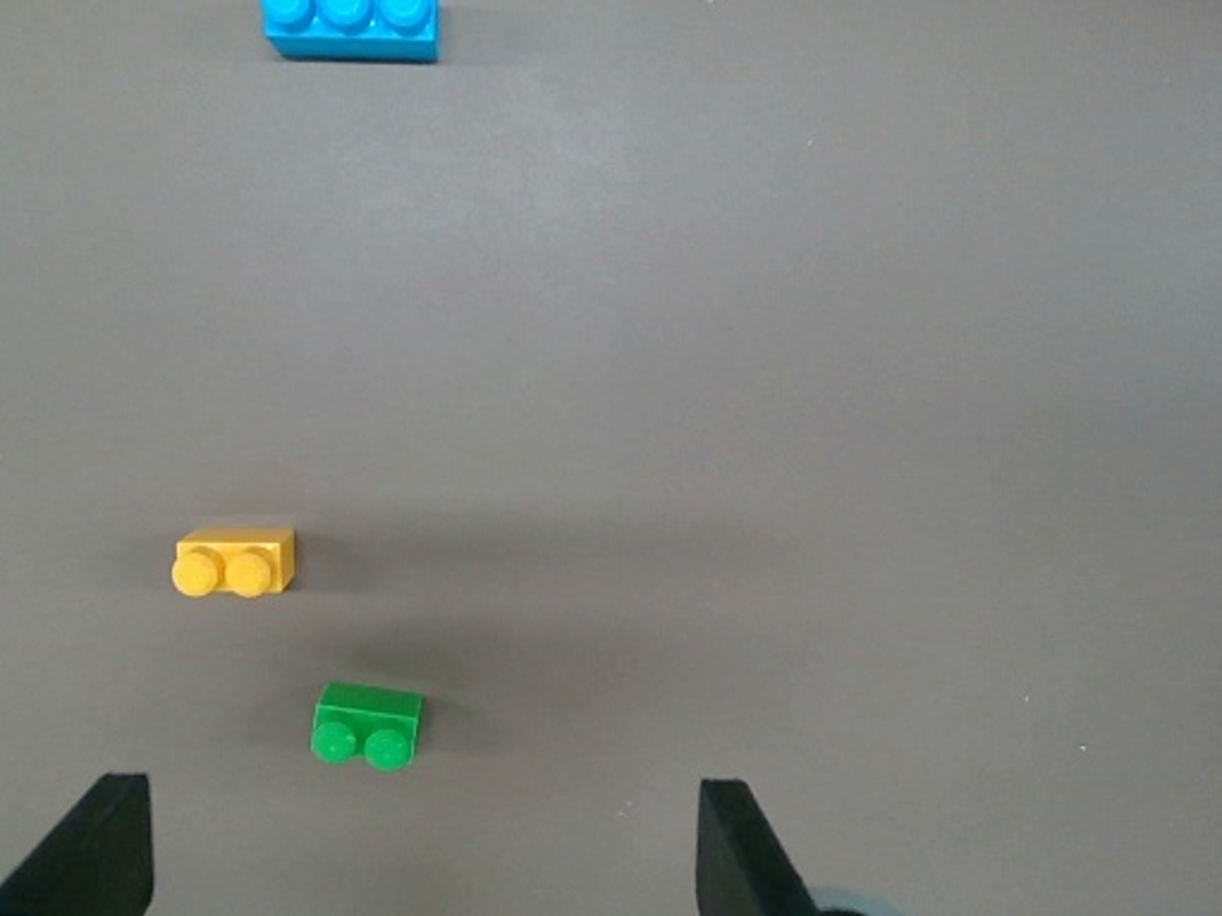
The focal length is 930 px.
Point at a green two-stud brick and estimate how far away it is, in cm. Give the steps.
Pixel: (367, 725)
Opposite edges: (315, 719), (419, 734)
Apparent span = sqrt((419 - 315)**2 + (734 - 719)**2) = 105 px
Real span ~ 6.3 cm
Depth = focal length * real span / apparent span = 930 * 6.3 / 105 = 55.8 cm
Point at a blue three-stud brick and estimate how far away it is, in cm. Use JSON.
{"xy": [350, 15], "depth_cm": 48.8}
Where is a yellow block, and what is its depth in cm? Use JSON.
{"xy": [235, 560], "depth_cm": 52.8}
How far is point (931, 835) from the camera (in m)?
0.615
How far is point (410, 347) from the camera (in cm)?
56.8
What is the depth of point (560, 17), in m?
0.540
